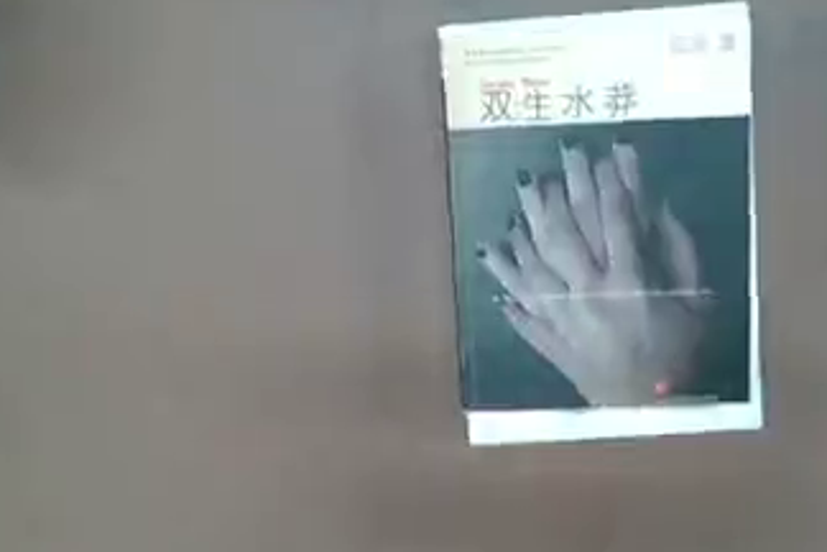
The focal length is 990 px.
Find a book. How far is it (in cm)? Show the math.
Location: (598, 126)
Opposite edges: (593, 14), (619, 435)
Size in the image = sqrt((619 - 593)^2 + (435 - 14)^2) = 422 px
Actual size: about 23.6 cm
Distance = focal length * actual size / size in the image = 990 * 23.6 / 422 = 55.4 cm
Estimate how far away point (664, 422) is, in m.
0.574
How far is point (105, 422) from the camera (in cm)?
64.3
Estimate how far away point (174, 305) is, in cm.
62.6
